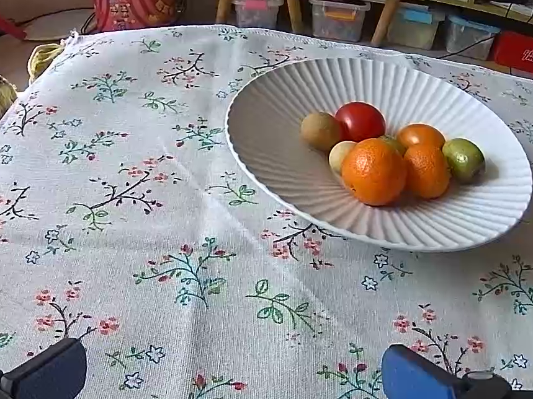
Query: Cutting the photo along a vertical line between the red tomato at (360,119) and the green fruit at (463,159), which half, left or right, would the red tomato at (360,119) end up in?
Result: left
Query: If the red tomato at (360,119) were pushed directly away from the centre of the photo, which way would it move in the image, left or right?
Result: right
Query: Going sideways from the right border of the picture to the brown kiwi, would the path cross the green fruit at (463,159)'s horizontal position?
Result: yes
